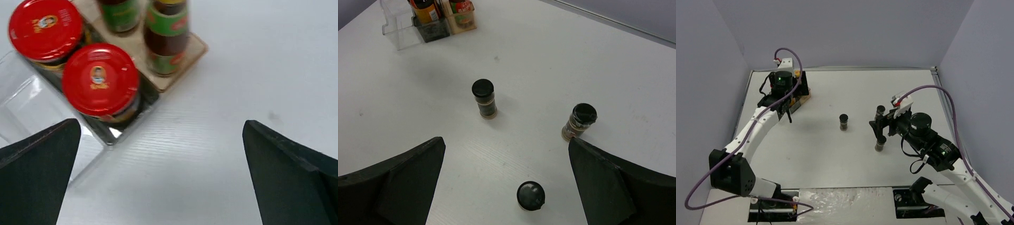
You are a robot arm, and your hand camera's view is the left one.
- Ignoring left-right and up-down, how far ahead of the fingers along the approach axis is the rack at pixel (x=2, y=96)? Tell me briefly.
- About 13.9 cm.
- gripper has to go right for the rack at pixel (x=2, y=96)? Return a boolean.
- false
